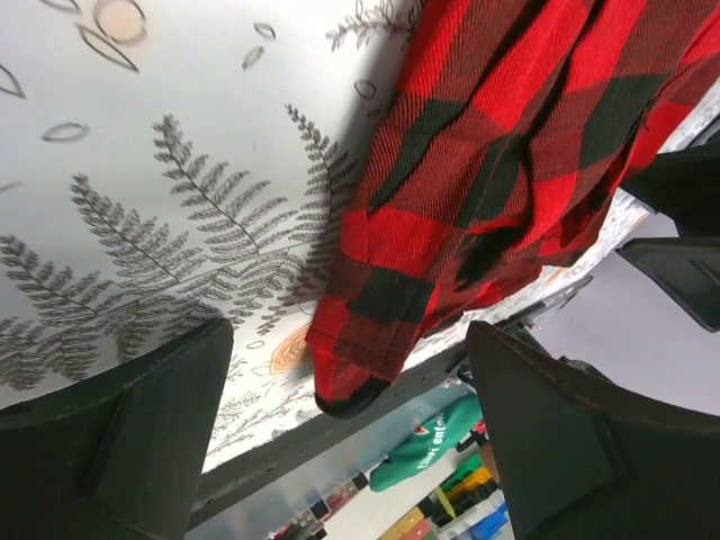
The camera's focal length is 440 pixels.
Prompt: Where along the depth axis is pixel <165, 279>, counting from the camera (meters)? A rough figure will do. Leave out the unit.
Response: 0.12

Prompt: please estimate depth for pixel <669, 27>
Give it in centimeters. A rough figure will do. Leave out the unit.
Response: 15

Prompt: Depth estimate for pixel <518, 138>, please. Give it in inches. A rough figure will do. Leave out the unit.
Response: 6

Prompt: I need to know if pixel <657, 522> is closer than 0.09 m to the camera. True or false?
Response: True.

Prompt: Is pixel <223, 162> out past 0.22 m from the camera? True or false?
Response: False.

